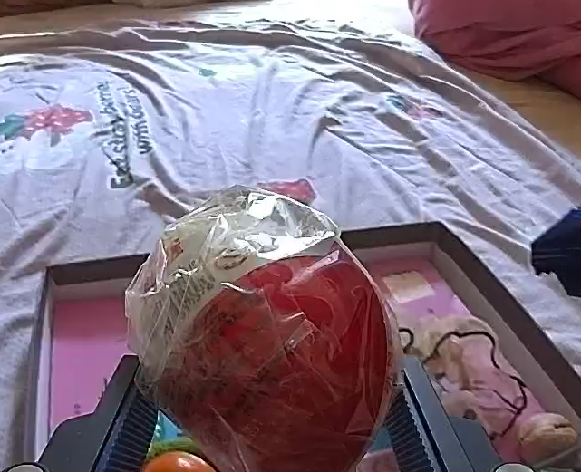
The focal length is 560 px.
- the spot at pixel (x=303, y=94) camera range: 686 mm
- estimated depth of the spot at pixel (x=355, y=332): 98 mm
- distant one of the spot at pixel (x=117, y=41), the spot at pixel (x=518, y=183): the spot at pixel (x=117, y=41)
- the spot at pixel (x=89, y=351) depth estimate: 336 mm
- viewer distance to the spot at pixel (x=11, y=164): 508 mm
